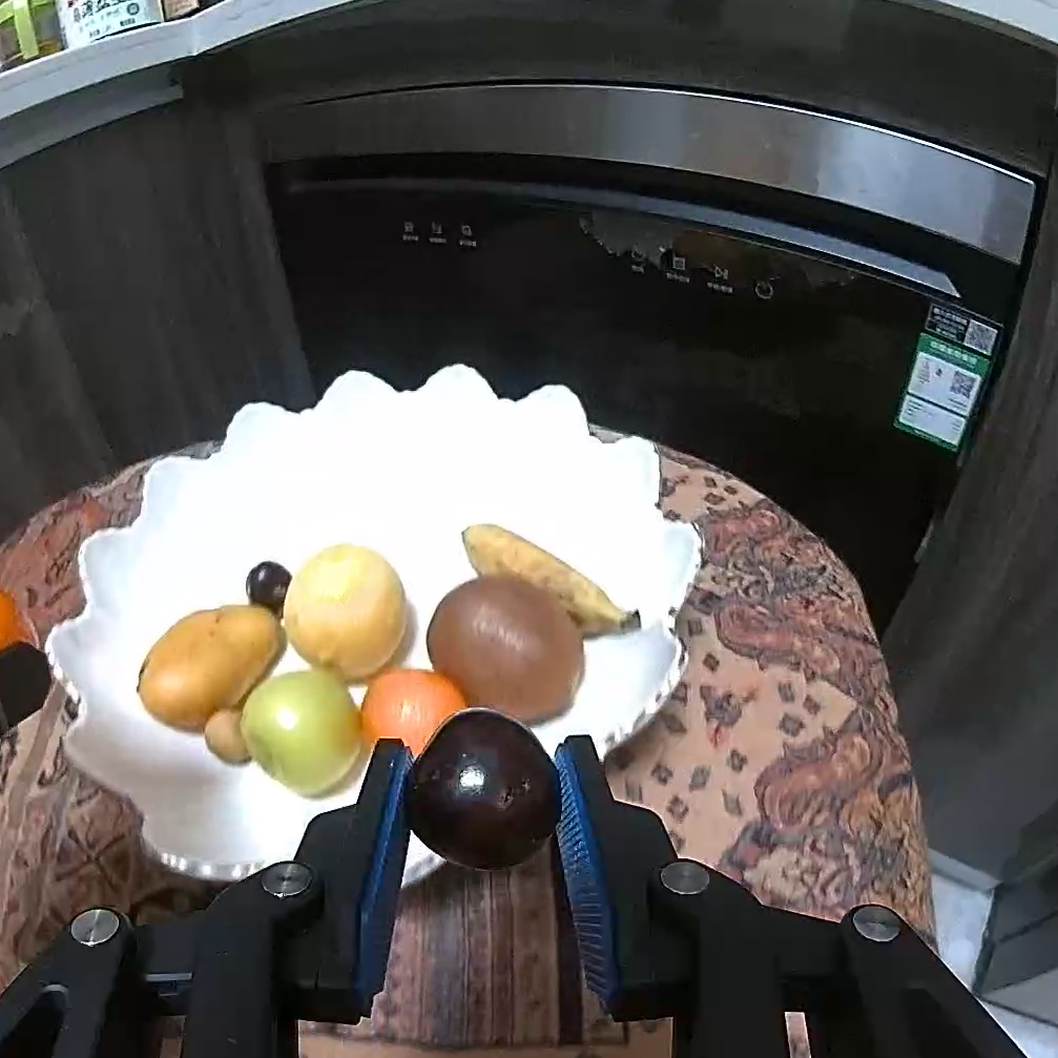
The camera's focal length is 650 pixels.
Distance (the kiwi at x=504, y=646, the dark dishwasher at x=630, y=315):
0.269 metres
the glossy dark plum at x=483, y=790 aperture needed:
0.027 metres
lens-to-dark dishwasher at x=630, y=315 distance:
0.395 metres
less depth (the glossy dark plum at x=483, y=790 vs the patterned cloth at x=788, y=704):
the glossy dark plum
